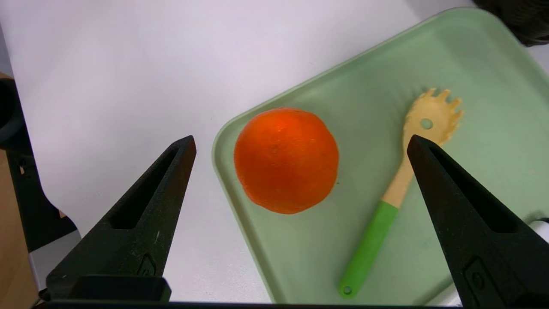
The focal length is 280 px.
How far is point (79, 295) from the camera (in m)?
0.06
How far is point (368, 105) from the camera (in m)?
0.24
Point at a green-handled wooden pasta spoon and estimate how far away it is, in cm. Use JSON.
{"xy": [433, 117], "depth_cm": 22.7}
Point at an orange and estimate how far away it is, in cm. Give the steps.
Pixel: (286, 155)
Edges: (263, 112), (310, 207)
Apparent size = √((310 - 263)² + (207 - 112)²) = 106 px
Actual size ≈ 6.8 cm
Distance from the camera = focal length · actual size / apparent size = 280 · 6.8 / 106 = 18.0 cm
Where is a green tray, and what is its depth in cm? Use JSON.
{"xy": [460, 54], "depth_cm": 24.0}
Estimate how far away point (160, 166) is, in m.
0.10
